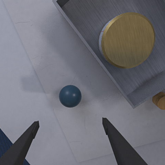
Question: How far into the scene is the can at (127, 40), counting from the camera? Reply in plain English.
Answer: I'd say 20.5 centimetres.

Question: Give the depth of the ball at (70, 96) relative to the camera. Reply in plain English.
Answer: Depth: 22.8 centimetres.

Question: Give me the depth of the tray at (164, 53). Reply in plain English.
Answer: Approximately 24.8 centimetres.

